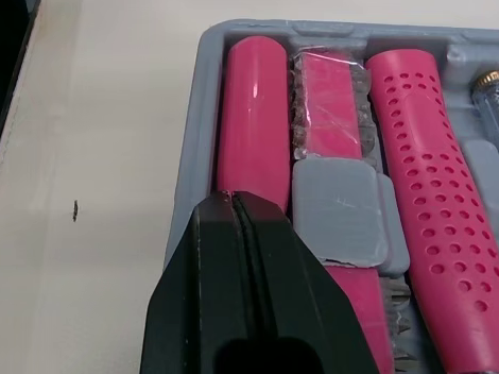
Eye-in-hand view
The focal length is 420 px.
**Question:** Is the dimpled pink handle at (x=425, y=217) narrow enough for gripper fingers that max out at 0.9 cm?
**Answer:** no

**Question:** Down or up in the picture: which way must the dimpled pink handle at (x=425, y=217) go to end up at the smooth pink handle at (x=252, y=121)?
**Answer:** up

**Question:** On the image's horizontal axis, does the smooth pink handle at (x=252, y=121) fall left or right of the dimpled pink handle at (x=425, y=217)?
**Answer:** left

